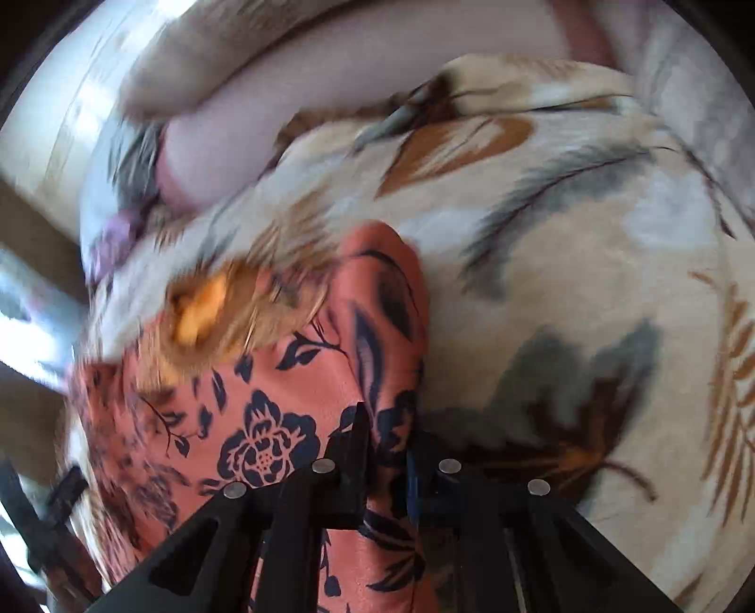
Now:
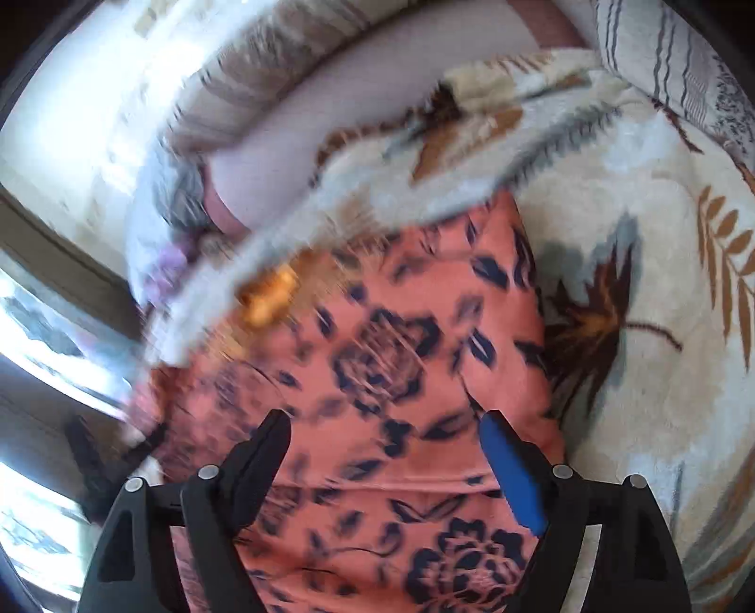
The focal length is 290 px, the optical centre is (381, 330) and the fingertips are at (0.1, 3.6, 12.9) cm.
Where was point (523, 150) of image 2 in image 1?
[528, 176]
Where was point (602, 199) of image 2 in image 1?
[623, 282]
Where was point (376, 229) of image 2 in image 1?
[323, 244]
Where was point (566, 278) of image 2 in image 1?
[557, 387]
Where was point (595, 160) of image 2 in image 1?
[620, 217]
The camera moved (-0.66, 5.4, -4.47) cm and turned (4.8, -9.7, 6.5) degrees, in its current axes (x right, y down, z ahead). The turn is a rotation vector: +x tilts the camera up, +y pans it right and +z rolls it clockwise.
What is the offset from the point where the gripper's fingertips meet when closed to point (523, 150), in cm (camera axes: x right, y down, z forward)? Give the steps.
Match in image 1: (528, 176)
Lens distortion: too large to triangulate
Estimated depth ~ 20.2 cm
Right of the camera ~ 12.8 cm
Down from the camera ~ -16.4 cm
From the fingertips = (right, down, depth) - fingertips = (12.8, -16.4, 20.2) - (0.1, 3.6, 12.9) = (12.7, -20.0, 7.3) cm
Would closing now pinch that exact spot? no
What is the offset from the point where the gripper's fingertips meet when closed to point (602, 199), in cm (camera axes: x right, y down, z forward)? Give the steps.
Match in image 1: (623, 282)
Lens distortion: too large to triangulate
Estimated depth ~ 13.3 cm
Right of the camera ~ 14.4 cm
Down from the camera ~ -8.6 cm
From the fingertips = (right, down, depth) - fingertips = (14.4, -8.6, 13.3) - (0.1, 3.6, 12.9) = (14.3, -12.2, 0.4) cm
Would closing now pinch that exact spot? no
